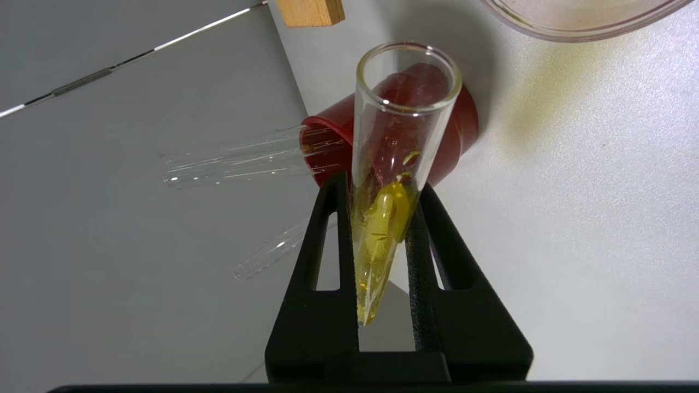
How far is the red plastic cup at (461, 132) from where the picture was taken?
21.2 cm

